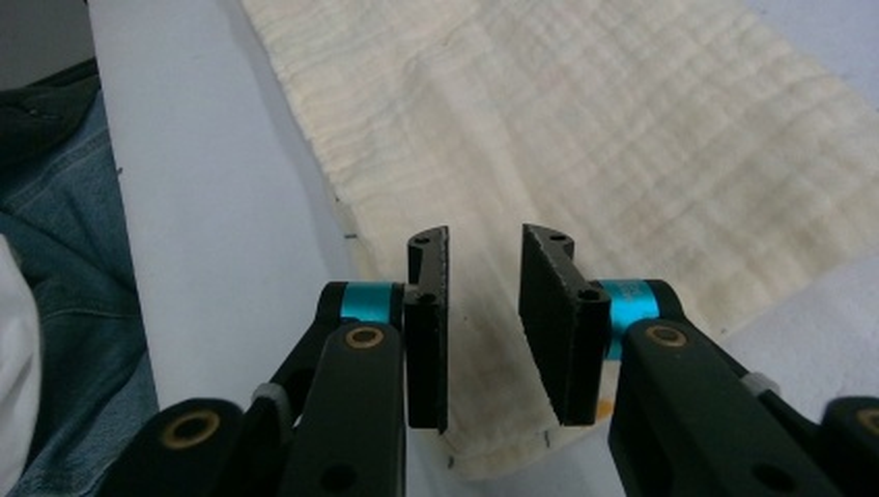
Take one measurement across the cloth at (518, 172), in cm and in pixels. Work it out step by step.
Physical span ~ 12.6 cm
Edge pixels: (365, 241), (795, 50)
Apparent span = sqrt((795 - 365)**2 + (241 - 50)**2) = 471 px
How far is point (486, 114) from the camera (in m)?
0.153
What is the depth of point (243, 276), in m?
0.144
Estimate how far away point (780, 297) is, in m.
0.099
